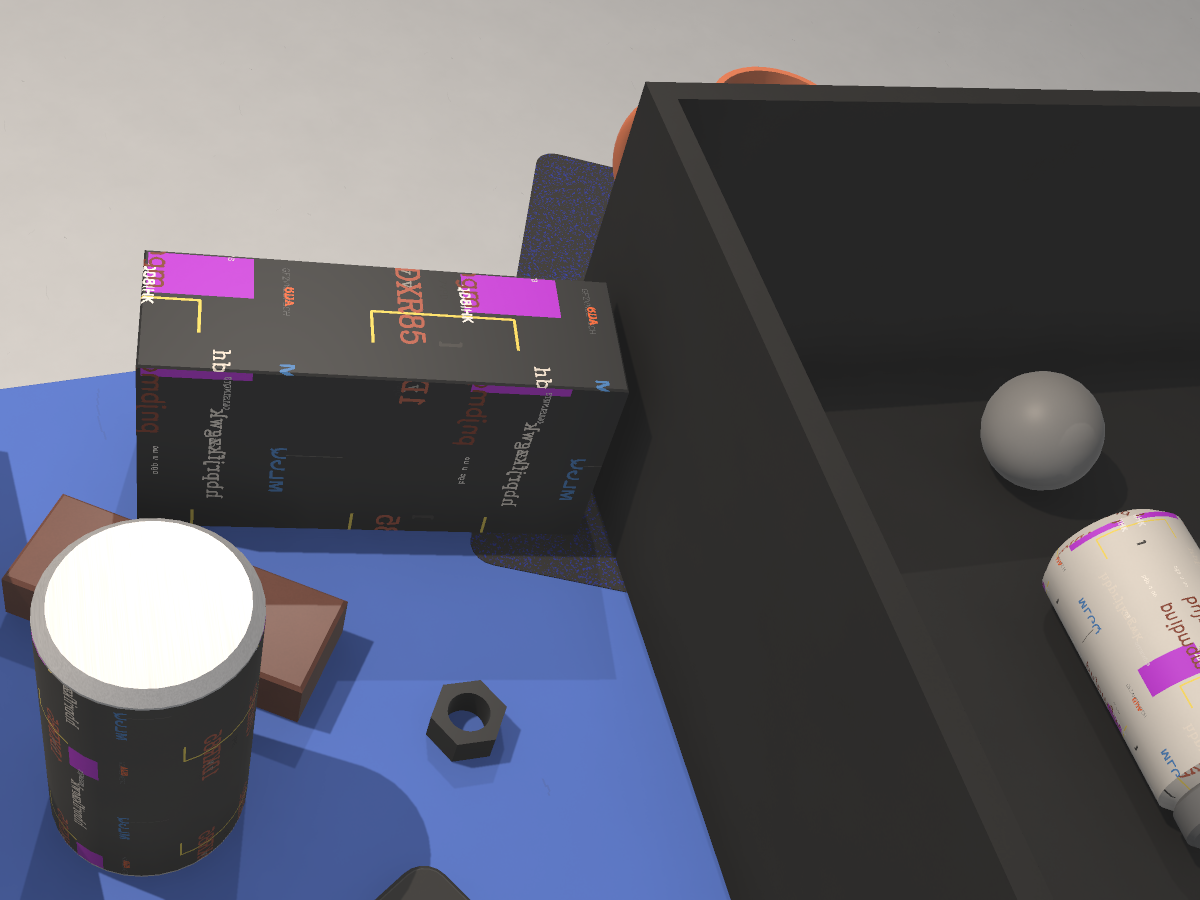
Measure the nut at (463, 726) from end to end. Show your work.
Real span ≈ 3.2 cm
Opposite edges: (451, 761), (480, 680)
Apparent span = √((480 − 451)² + (761 − 680)²) = 86 px
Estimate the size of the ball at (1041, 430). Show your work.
Real span ≈ 5.5 cm
Opposite edges: (981, 430), (1104, 430)
Apparent span = 1104 − 981 = 123 px
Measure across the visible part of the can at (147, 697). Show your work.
Real span ≈ 6.2 cm
Opposite edges: (38, 697), (256, 697)
Apparent span = 256 − 38 = 218 px
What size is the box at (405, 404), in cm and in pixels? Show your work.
Real span ≈ 18.0 cm
Opposite edges: (136, 385), (618, 419)
Apparent span = √((618 − 136)² + (419 − 385)²) = 483 px
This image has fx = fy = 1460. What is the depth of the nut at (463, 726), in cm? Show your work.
Depth = focal length × real span ÷ apparent span = 1460 × 3.2 ÷ 86 = 54.3 cm
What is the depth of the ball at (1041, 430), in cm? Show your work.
Depth = focal length × real span ÷ apparent span = 1460 × 5.5 ÷ 123 = 65.3 cm
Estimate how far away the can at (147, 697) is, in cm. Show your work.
Depth = focal length × real span ÷ apparent span = 1460 × 6.2 ÷ 218 = 41.5 cm
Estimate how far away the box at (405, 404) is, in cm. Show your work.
Depth = focal length × real span ÷ apparent span = 1460 × 18.0 ÷ 483 = 54.4 cm
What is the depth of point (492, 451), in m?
0.58
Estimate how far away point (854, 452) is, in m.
0.70
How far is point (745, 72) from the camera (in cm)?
69.1
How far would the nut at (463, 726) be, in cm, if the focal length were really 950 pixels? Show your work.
Depth = focal length × real span ÷ apparent span = 950 × 3.2 ÷ 86 = 35.3 cm
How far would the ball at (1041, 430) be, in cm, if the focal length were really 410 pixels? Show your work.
Depth = focal length × real span ÷ apparent span = 410 × 5.5 ÷ 123 = 18.3 cm
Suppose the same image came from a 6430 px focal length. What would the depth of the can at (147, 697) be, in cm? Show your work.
Depth = focal length × real span ÷ apparent span = 6430 × 6.2 ÷ 218 = 182.9 cm
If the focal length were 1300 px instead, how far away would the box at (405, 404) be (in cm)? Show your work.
Depth = focal length × real span ÷ apparent span = 1300 × 18.0 ÷ 483 = 48.4 cm
